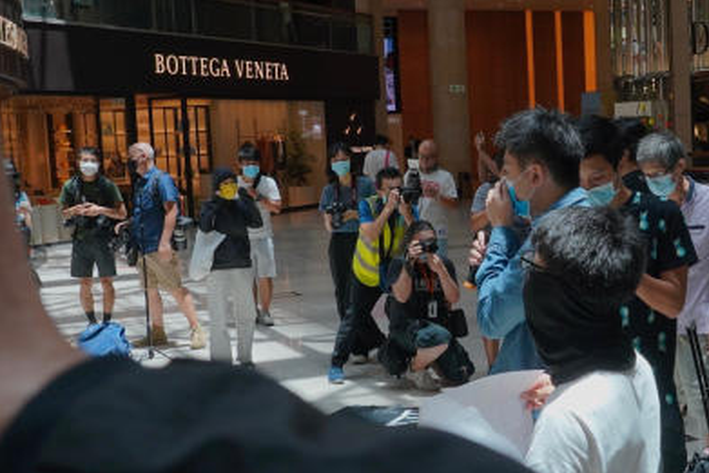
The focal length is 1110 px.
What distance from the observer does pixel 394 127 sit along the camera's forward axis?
32.9 m

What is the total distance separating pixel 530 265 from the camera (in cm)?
288

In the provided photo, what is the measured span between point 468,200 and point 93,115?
9.45 m

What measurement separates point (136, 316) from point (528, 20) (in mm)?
28650

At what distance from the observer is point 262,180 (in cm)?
1007

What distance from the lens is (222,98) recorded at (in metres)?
24.1

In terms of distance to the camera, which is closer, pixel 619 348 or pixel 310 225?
pixel 619 348

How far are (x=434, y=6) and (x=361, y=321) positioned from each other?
18526mm

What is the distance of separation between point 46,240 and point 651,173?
16.6m

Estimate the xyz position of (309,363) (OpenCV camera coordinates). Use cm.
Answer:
(-33, 100, 889)

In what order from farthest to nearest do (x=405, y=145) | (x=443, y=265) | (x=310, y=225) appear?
(x=405, y=145)
(x=310, y=225)
(x=443, y=265)

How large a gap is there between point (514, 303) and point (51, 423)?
3.72 m

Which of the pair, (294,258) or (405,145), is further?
(405,145)

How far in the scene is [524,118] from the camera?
419cm

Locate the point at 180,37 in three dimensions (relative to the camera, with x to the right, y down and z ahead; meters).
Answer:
(-3.24, -3.81, 22.16)

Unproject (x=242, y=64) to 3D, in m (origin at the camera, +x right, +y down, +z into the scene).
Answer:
(-2.23, -3.53, 23.54)

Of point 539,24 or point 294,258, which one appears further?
point 539,24

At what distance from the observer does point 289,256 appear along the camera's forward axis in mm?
16262

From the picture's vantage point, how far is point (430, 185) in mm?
8778

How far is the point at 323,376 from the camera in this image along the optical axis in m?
8.41

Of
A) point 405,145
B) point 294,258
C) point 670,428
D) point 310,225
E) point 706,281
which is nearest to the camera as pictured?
point 670,428

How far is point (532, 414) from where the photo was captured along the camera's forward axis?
273 cm

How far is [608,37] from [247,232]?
1919 cm
